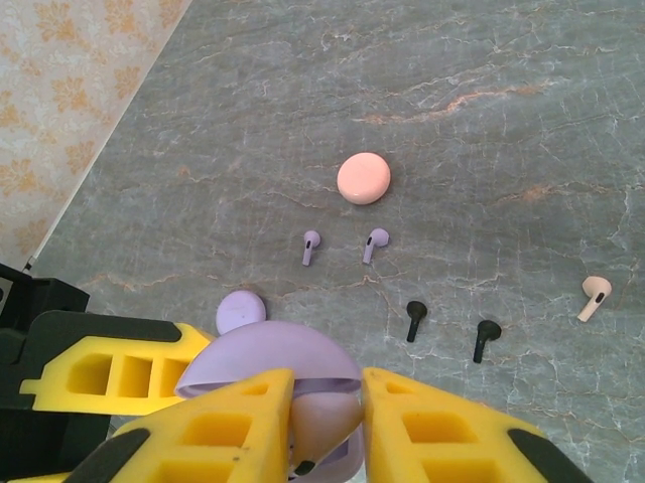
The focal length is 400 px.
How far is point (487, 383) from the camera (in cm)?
28.2
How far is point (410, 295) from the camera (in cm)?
32.4
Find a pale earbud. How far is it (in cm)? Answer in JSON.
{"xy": [379, 236], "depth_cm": 33.9}
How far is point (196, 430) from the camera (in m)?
0.069
